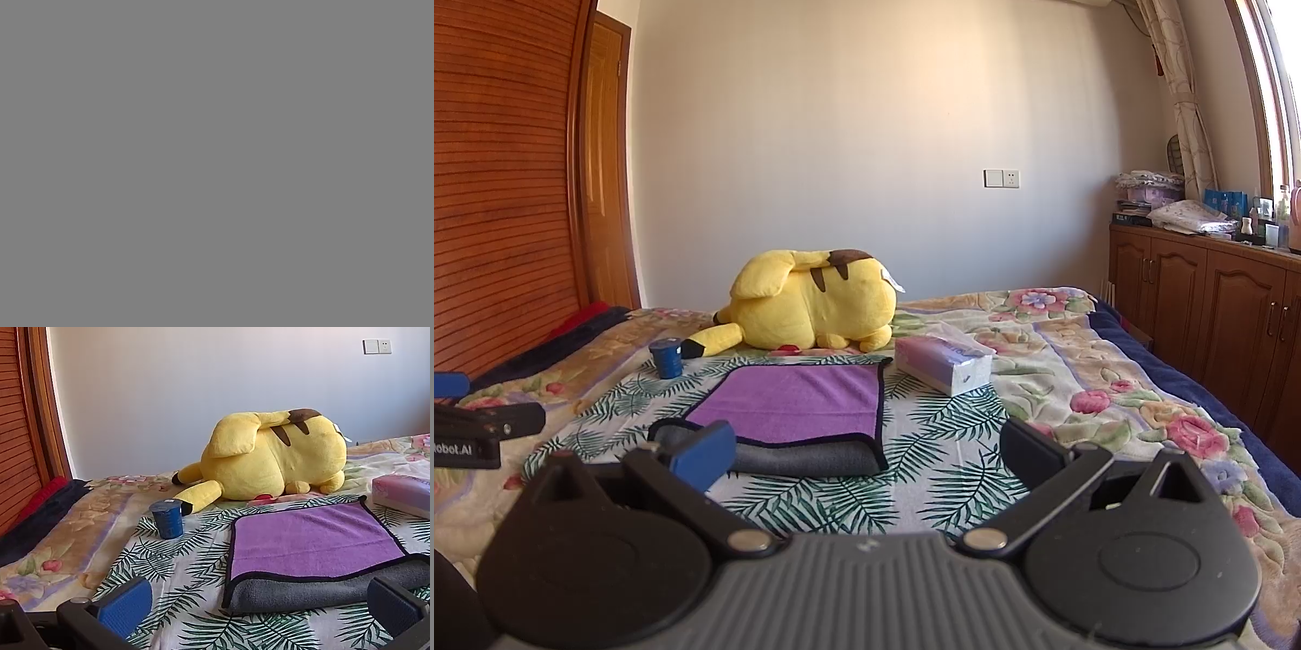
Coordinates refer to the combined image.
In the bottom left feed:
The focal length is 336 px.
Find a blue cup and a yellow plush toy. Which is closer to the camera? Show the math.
Blue cup: pixel (166, 520), depth: about 63.5 cm
Yellow plush toy: pixel (272, 460), depth: about 84.0 cm
Depths: 63.5 < 84.0
Answer: blue cup
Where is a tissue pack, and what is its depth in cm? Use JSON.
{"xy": [412, 496], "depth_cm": 61.8}
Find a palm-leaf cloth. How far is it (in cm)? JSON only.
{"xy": [186, 577], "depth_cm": 51.3}
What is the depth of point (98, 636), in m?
0.073
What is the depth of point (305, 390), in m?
1.771
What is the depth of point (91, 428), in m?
1.788
